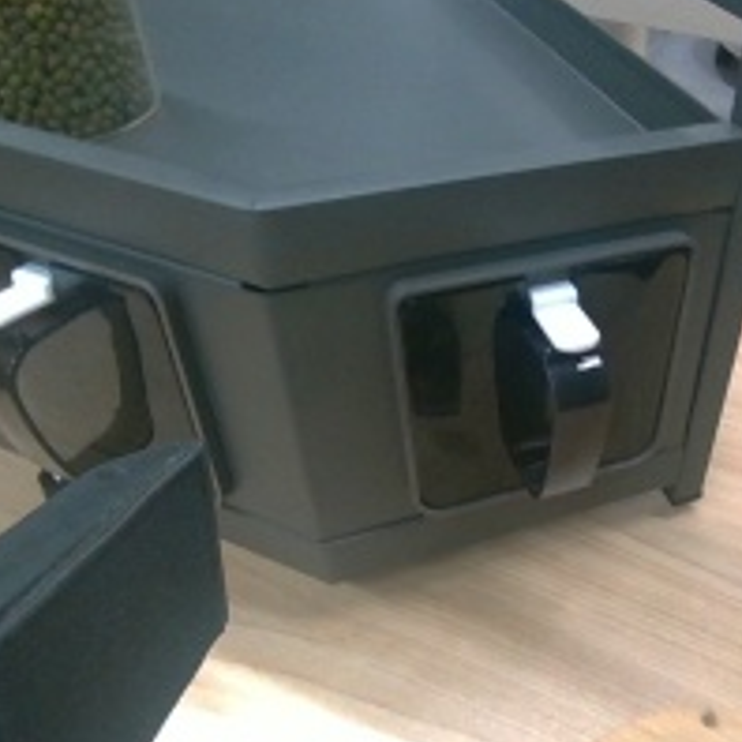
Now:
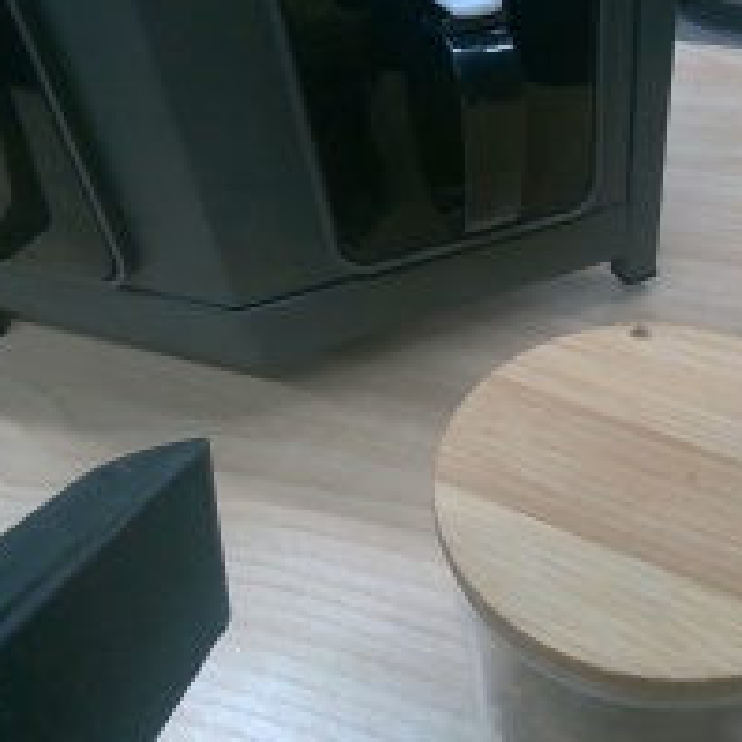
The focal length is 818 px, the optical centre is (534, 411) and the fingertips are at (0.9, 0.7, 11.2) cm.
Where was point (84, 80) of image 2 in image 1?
[212, 364]
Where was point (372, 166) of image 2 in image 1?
[456, 424]
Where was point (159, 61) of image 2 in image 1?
[283, 363]
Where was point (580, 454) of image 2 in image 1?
out of view
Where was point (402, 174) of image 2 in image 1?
[484, 428]
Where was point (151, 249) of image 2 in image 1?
[247, 478]
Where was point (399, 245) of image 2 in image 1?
[475, 490]
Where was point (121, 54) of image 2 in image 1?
[250, 352]
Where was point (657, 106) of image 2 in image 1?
[722, 368]
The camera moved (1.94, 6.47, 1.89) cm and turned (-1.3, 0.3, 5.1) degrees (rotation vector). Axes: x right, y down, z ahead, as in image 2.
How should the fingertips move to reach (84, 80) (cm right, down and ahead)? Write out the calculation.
Same point in image 1: (212, 364)
Lens distortion: small
Corrected for the turn = (212, 364) rotated by (1.3, -0.3, -5.1) degrees = (203, 374)
Disparity in y = 374 - 80 = 294 px
Pixels from centre = 374 - 411 = -37 px
Depth = (focal length × move down - pixels from centre × move ahead) / disparity = (818 × 6.47 - (-37) × 1.89) / 294 = (5292.46 - (-69.93)) / 294 = 5362.39 / 294 = 18.2 cm
Right of the camera ≈ -10.1 cm
Down from the camera ≈ -7.5 cm
Offset = (right, down, depth) - fingertips = (-10.1, -7.5, 18.2) - (0.9, 0.7, 11.2) = (-11.0, -8.2, 7.0) cm
Between the fingers? no
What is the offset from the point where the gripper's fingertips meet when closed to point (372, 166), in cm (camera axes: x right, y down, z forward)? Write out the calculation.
Same point in image 1: (456, 424)
Lens distortion: small
Corrected for the turn = (456, 424) rotated by (1.3, -0.3, -5.1) degrees = (452, 413)
Disparity in y = 413 - 166 = 247 px
Pixels from centre = 413 - 411 = 2 px
Depth = (focal length × move down - pixels from centre × move ahead) / disparity = (818 × 6.47 - 2 × 1.89) / 247 = (5292.46 - 3.78) / 247 = 5288.68 / 247 = 21.4 cm
Right of the camera = (x - centre x) × depth / focal length = (372 - 534) × 21.4 / 818 = -4.2 cm
Down from the camera = (y - centre y) × depth / focal length = (166 - 411) × 21.4 / 818 = -6.4 cm
Offset = (right, down, depth) - fingertips = (-4.2, -6.4, 21.4) - (0.9, 0.7, 11.2) = (-5.1, -7.1, 10.2) cm
Between the fingers? no
